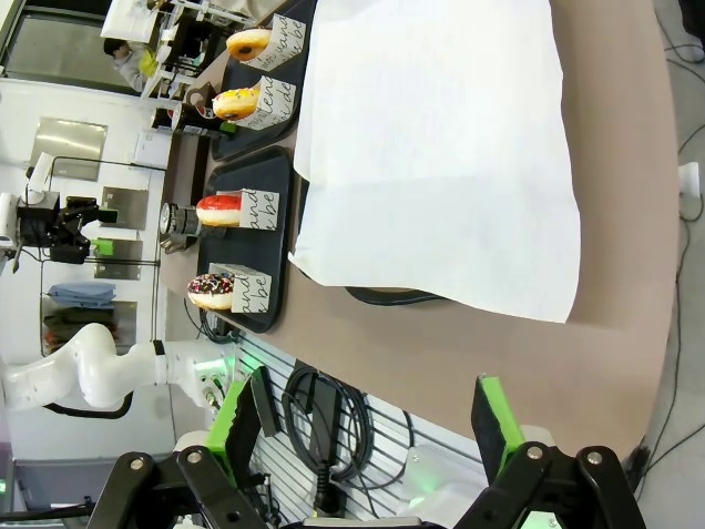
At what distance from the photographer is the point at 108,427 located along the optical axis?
3.456 meters

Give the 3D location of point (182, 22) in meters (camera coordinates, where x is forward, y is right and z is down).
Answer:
(2.570, -1.341, -1.916)

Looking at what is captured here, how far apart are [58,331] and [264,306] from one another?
4022 mm

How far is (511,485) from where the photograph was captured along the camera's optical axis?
0.077 m

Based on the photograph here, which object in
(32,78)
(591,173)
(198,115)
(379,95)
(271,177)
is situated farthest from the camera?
(32,78)

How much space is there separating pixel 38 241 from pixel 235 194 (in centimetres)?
33.4

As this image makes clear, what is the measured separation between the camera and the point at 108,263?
140.13 inches

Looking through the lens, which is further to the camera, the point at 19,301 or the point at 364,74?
the point at 19,301

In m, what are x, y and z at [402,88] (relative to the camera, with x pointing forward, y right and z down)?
(0.340, 0.046, -0.161)

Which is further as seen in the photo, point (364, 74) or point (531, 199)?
point (364, 74)

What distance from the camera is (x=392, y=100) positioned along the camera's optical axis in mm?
345

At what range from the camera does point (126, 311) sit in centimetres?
371.6

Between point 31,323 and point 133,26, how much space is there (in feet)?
9.708

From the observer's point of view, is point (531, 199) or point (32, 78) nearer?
point (531, 199)

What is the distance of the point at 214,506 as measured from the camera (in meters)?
0.074

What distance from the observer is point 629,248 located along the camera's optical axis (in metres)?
0.214

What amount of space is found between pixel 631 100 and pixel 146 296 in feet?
14.271

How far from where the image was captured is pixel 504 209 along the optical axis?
271mm

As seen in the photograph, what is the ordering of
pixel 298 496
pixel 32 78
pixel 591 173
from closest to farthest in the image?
pixel 591 173 < pixel 298 496 < pixel 32 78

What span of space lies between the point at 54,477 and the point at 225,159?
4.440 m

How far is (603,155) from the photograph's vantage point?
0.748ft

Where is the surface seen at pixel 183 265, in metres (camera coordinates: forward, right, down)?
(0.876, -0.392, 0.001)

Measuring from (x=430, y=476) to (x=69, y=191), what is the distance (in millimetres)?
4126
